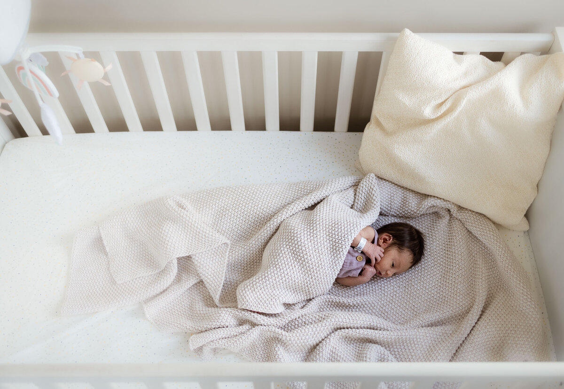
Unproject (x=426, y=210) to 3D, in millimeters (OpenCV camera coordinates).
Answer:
(400, 44, 1244)

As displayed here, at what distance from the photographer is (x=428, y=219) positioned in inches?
49.7

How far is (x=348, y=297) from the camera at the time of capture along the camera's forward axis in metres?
1.17

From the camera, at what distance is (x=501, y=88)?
1.09m

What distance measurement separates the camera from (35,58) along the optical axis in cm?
93

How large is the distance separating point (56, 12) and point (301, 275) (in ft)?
3.26

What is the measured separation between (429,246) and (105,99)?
1.12m

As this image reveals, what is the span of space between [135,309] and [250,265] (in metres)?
0.31

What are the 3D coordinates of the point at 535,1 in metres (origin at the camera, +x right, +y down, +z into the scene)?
(0.67, -0.51, 1.19)

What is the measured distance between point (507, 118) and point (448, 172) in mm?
191

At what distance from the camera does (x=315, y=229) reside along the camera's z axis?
1.14 metres

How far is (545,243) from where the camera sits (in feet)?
3.69

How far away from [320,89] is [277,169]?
1.02 feet

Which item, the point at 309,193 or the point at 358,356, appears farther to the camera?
the point at 309,193

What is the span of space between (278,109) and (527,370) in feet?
3.14

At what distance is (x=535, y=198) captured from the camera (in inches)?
46.6

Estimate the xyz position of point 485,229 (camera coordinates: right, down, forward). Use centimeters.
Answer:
(53, 9, 117)

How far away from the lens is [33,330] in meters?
1.09

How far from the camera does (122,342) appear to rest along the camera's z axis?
1077 millimetres

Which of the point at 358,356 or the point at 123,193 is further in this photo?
the point at 123,193
